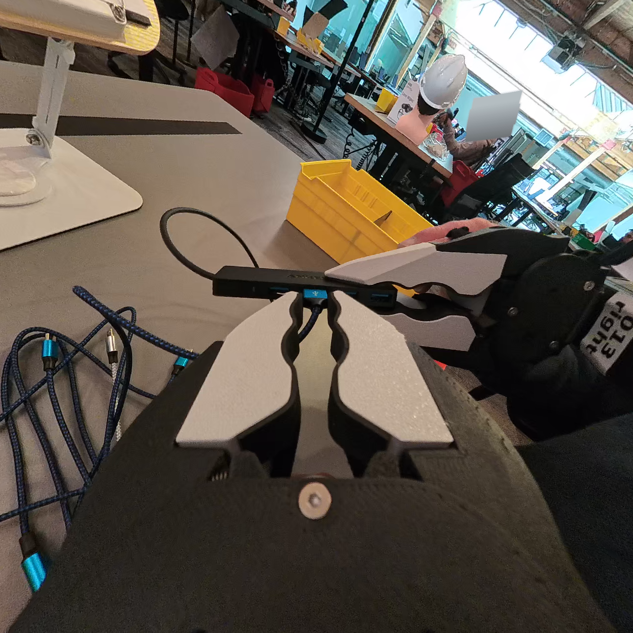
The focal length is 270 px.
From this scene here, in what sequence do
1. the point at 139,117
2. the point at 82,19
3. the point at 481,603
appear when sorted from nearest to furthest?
the point at 481,603 → the point at 82,19 → the point at 139,117

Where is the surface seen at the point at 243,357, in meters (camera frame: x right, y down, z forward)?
(-0.024, 0.013, 0.086)

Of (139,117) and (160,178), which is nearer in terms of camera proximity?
(160,178)

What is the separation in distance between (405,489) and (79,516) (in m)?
0.06

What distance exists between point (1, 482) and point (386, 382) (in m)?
0.24

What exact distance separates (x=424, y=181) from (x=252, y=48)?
217.0cm

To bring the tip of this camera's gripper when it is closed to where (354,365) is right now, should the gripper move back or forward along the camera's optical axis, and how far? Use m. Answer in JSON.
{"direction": "back", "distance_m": 0.059}

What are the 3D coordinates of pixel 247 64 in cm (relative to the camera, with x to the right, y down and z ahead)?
(-70.4, -257.9, 272.1)

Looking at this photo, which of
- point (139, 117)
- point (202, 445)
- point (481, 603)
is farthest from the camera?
point (139, 117)

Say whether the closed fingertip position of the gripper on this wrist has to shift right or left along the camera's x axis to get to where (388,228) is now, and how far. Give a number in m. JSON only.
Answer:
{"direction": "right", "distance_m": 0.165}

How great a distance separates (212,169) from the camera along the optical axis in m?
0.49

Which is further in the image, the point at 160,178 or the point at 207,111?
the point at 207,111

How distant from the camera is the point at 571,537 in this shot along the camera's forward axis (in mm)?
206

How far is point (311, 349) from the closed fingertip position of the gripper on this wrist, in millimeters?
201

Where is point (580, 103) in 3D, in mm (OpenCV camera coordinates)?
(4869, -3932, 4899)

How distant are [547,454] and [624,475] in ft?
0.19

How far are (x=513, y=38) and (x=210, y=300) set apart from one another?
7735mm

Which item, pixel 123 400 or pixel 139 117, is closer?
pixel 123 400

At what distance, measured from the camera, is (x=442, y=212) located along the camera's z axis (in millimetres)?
2276

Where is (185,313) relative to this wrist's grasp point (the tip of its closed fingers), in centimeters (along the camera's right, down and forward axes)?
(-14.2, 0.7, 14.4)

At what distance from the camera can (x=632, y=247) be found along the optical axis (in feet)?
1.64

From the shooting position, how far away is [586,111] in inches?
193.54

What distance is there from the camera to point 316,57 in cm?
284.9

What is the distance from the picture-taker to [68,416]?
7.58 inches

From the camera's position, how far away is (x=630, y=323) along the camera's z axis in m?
0.13

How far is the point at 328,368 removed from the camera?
13.06 inches

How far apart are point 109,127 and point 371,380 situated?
582mm
